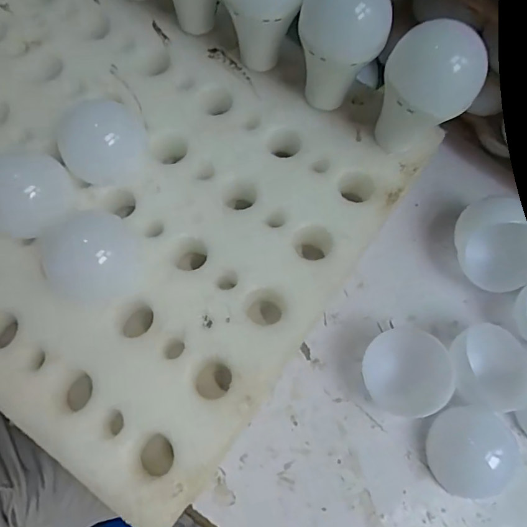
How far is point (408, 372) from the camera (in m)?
0.369
